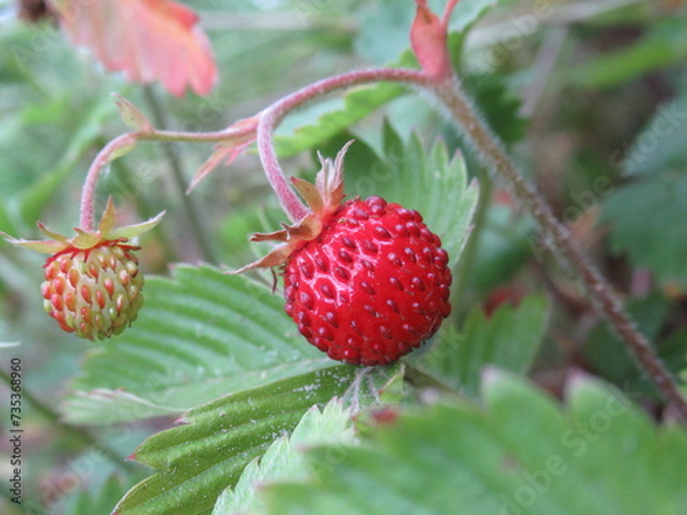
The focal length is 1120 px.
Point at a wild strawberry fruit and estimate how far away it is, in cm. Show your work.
Location: (359, 272)
Opposite edges: (296, 181), (417, 346)
Apparent size = √((417 - 296)² + (346 - 181)²) = 205 px
True size ≈ 1.4 cm
Distance from the camera = focal length · true size / apparent size = 1120 · 1.4 / 205 = 7.6 cm
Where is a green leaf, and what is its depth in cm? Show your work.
Location: (190, 348)
Opposite edges: (63, 405), (286, 317)
Apparent size = √((286 - 63)² + (405 - 317)²) = 240 px
True size ≈ 2.0 cm
Distance from the camera = focal length · true size / apparent size = 1120 · 2.0 / 240 = 9.3 cm
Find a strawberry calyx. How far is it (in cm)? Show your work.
Location: (315, 217)
Opposite edges: (235, 273), (352, 142)
Apparent size = √((352 - 235)² + (273 - 142)²) = 176 px
True size ≈ 1.2 cm
Distance from the camera = focal length · true size / apparent size = 1120 · 1.2 / 176 = 7.6 cm
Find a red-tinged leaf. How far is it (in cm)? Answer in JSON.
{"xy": [217, 159], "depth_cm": 8.3}
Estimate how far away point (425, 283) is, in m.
0.076
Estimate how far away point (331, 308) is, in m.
0.076
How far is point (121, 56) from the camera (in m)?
0.119
